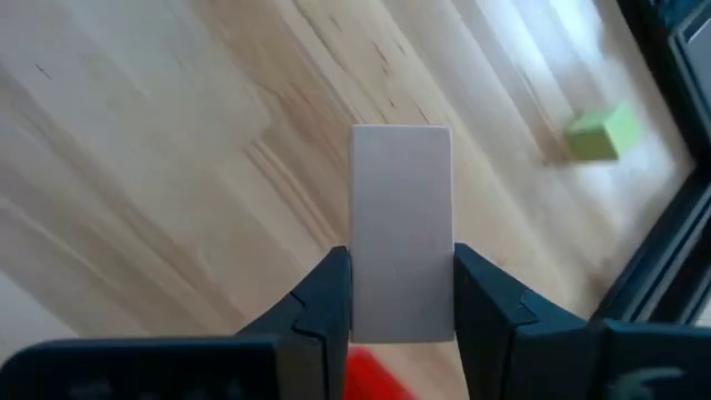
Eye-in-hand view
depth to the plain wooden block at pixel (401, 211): 0.101 metres
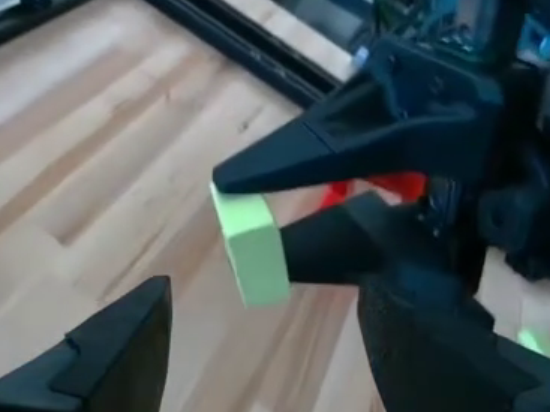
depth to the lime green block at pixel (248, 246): 0.141 metres
